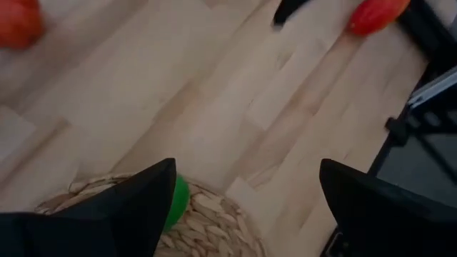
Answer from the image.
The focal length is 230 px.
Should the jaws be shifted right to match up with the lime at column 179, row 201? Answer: Nope
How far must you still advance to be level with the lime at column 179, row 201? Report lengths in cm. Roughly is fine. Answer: 11 centimetres
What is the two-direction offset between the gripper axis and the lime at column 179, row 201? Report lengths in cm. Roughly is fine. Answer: Left by 6 centimetres, down by 10 centimetres
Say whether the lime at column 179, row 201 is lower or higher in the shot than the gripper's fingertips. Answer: Lower
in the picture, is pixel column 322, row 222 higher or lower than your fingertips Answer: Lower
